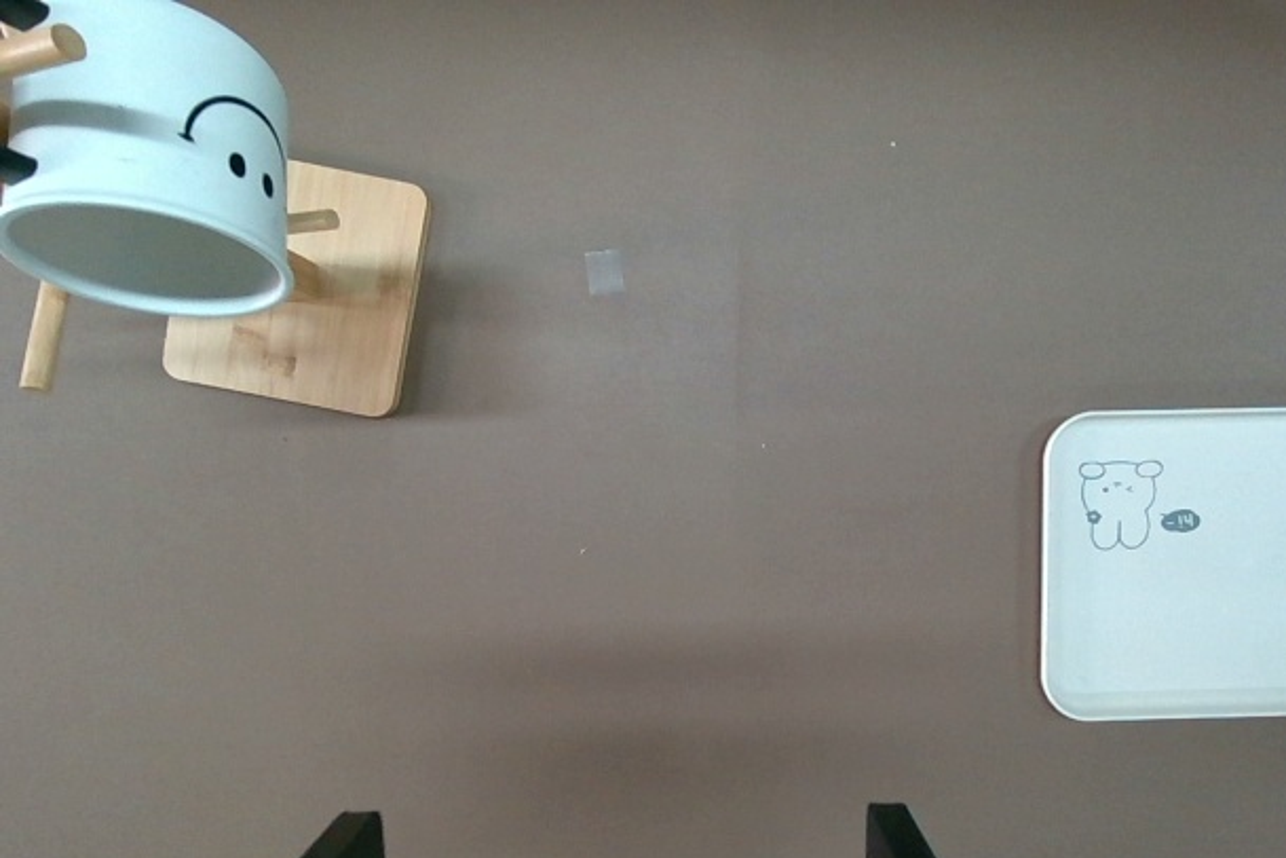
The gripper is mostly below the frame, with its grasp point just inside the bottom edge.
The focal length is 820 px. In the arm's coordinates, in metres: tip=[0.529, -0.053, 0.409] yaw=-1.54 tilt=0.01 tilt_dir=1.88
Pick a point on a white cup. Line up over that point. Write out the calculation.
White cup: pixel (153, 206)
Spot straight below the gripper: (673, 551)
Gap right in the picture ≈ -0.166 m
Gap up in the picture ≈ 0.160 m
Picture right, in the arm's axes = (cos(yaw), sin(yaw)) = (cos(-1.54), sin(-1.54)) = (0.031, -1.000)
Picture up, in the arm's axes = (-sin(yaw), cos(yaw)) = (1.000, 0.031)
Move = gap right * picture right + gap up * picture up = -0.166 * (0.031, -1.000) + 0.160 * (1.000, 0.031) = (0.155, 0.171) m
New position = tip + move = (0.529, -0.053) + (0.155, 0.171) = (0.684, 0.118) m
Distance to move = sqrt(0.155^2 + 0.171^2) = 0.231 m
Lined up before the move (within 0.02 m)? 0.231 >= 0.02, so no
